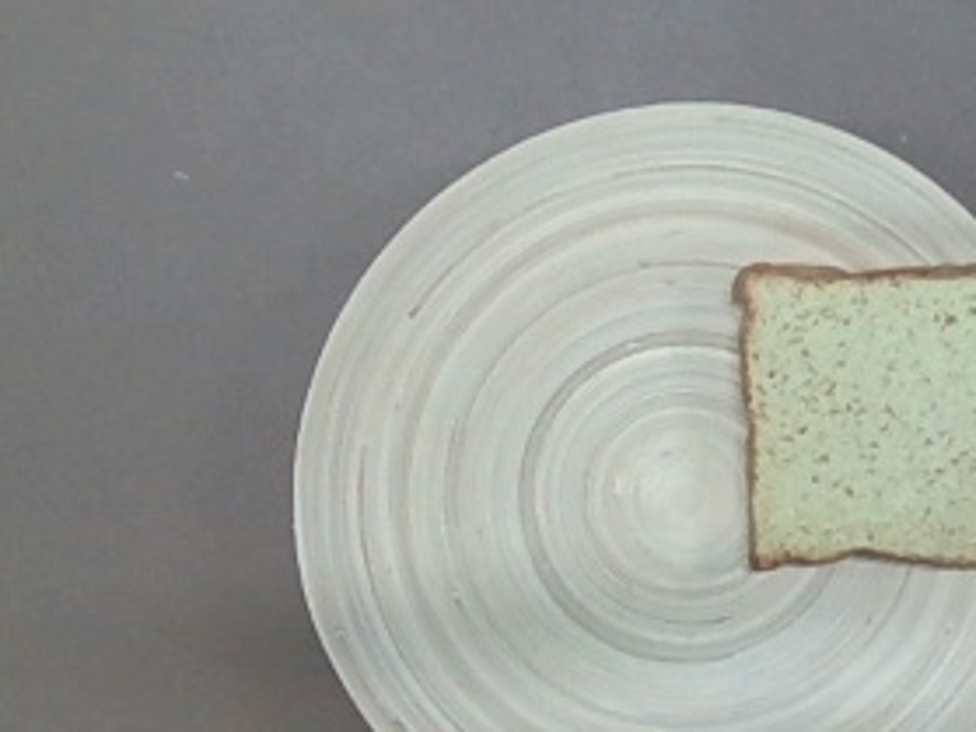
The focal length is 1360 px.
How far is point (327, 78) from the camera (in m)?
0.52
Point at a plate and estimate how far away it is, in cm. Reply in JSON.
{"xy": [540, 607], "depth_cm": 54.4}
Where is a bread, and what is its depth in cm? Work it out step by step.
Position in the image: (946, 415)
Endpoints: (938, 268), (942, 566)
Apparent span = sqrt((942 - 938)^2 + (566 - 268)^2) = 298 px
Actual span ≈ 10.9 cm
Depth = focal length * actual span / apparent span = 1360 * 10.9 / 298 = 49.7 cm
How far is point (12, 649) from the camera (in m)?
0.56
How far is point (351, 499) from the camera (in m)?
0.52
